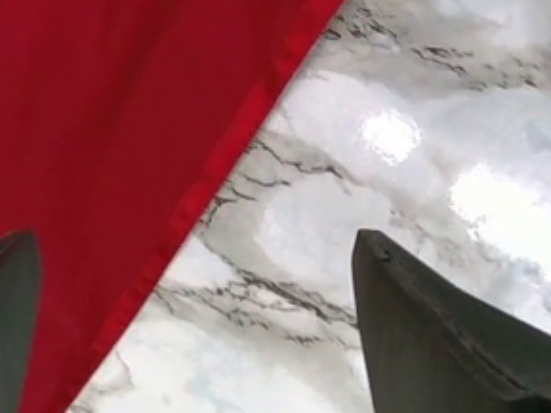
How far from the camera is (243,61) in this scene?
219 mm

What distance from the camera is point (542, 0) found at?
190 mm

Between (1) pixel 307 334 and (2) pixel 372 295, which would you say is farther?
(1) pixel 307 334

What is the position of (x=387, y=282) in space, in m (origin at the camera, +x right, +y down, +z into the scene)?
(0.017, 0.012, 0.119)

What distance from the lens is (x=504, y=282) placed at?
0.227 metres

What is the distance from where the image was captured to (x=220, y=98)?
226 millimetres

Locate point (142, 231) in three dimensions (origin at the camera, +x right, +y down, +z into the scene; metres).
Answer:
(-0.046, 0.008, 0.259)

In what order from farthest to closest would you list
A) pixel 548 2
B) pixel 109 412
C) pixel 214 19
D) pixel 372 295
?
1. pixel 109 412
2. pixel 214 19
3. pixel 548 2
4. pixel 372 295

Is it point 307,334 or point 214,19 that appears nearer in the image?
point 214,19

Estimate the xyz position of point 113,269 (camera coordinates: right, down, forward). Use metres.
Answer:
(-0.059, 0.022, 0.270)

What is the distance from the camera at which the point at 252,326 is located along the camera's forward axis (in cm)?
26.3

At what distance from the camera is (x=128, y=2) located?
22.0 centimetres

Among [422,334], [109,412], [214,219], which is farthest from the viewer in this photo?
[109,412]

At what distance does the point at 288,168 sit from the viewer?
23.2 cm

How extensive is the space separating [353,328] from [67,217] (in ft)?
0.351

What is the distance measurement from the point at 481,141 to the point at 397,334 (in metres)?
0.110

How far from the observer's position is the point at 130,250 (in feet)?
0.865

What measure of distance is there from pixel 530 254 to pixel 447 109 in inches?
1.94

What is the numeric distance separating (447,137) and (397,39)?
0.031 m

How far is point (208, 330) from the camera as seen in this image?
269 mm

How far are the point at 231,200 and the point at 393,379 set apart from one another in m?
0.132

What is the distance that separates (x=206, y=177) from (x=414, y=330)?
0.146 meters
